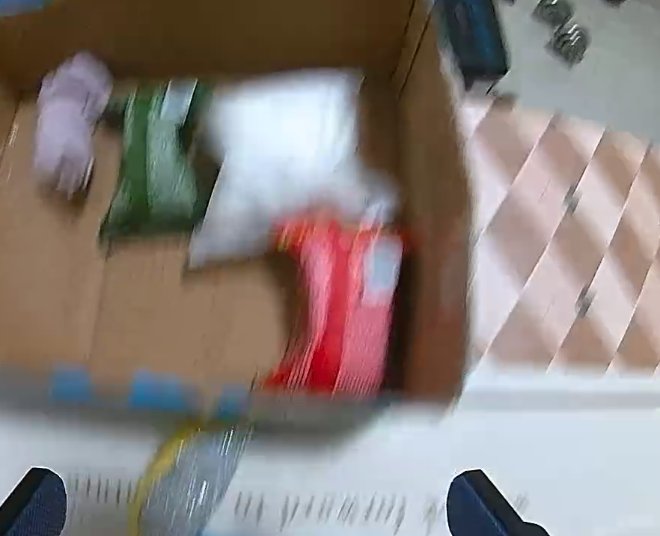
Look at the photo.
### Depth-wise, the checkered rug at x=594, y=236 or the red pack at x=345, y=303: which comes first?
the red pack

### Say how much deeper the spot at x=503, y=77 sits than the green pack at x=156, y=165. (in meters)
Around 1.003 meters, I think.

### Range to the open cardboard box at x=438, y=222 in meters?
It's roughly 0.254 meters from the lens.

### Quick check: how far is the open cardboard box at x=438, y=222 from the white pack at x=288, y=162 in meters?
About 0.095 meters.

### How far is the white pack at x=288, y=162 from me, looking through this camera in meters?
The camera is 0.272 meters from the white pack at x=288, y=162.

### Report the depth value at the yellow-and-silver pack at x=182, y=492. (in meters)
The depth is 0.255 meters.

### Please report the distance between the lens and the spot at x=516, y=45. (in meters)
Roughly 1.338 meters.

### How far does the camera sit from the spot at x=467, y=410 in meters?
Maybe 0.310 meters.

